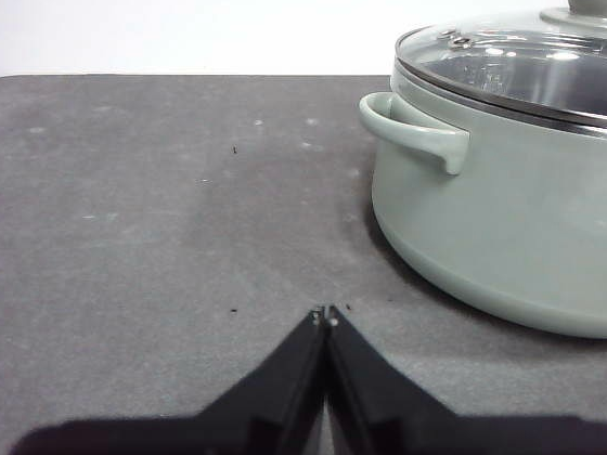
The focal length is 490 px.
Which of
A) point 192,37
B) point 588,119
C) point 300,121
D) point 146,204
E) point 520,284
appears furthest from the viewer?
point 192,37

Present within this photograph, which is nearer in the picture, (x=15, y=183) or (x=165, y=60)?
(x=15, y=183)

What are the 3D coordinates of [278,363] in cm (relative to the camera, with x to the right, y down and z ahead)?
(-0.5, 2.7, 9.8)

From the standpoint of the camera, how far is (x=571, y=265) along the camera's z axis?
0.801 feet

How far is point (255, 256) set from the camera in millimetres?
355

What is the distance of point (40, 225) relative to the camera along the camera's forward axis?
0.379 metres

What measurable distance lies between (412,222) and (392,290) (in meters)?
0.052

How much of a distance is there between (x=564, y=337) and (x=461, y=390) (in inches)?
3.23

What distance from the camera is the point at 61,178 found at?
17.53 inches

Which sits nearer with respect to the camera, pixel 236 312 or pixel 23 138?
pixel 236 312

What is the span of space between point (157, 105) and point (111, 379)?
430 millimetres

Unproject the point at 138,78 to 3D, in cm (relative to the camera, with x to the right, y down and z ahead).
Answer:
(-23.3, -21.1, 70.7)

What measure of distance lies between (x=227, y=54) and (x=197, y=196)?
0.392 meters

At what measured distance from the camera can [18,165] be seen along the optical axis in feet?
1.519

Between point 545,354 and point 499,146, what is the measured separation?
5.00 inches

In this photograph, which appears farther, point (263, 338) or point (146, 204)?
point (146, 204)

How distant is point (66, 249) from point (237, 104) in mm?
332

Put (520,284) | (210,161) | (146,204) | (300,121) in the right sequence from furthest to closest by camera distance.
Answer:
1. (300,121)
2. (210,161)
3. (146,204)
4. (520,284)

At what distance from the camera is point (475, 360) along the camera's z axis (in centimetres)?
27.5

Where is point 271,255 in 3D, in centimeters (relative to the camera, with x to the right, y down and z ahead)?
(-2.3, 2.0, 35.6)

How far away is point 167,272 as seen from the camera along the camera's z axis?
337 millimetres

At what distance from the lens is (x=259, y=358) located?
0.275 metres

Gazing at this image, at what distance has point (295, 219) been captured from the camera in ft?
1.303
